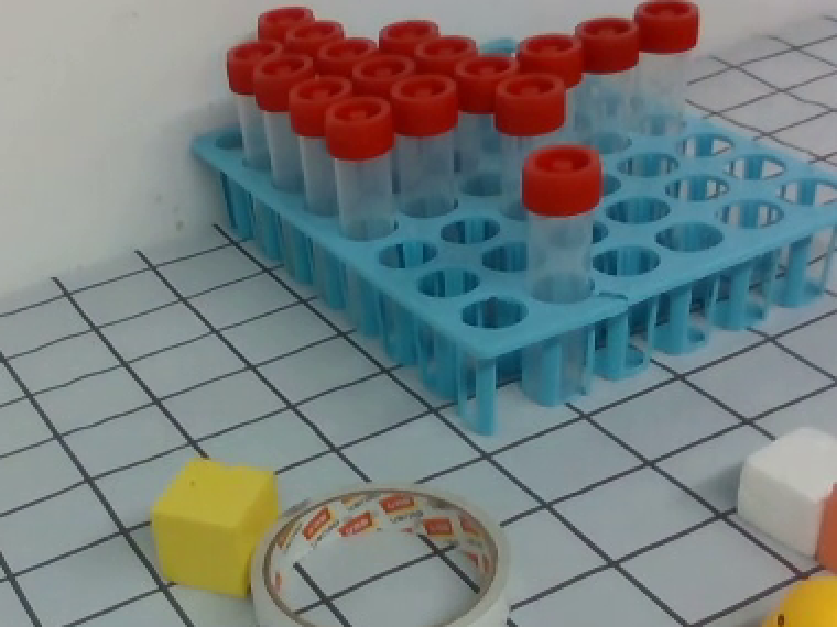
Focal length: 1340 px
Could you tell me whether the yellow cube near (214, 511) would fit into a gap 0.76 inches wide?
No.

